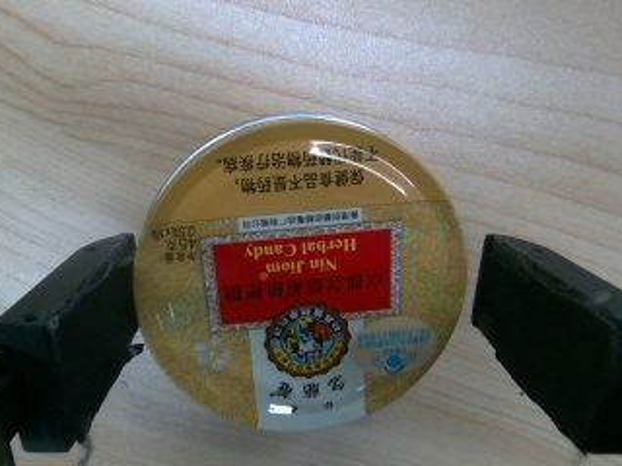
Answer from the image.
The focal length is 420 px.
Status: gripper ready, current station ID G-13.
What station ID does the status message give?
G-13

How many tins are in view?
One tin

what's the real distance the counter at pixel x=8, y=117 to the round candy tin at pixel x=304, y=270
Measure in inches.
3.0

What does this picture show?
A round gold tin of Nin Jiom Herbal Candy sits on a light wood-grain surface between two black gripper fingers.

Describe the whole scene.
A round, gold-colored tin with a red label and Chinese writing rests on a pale wood-grain surface, and its printing appears upside down. Black gripper fingers reach in from the left and right edges, one on each side of the tin.

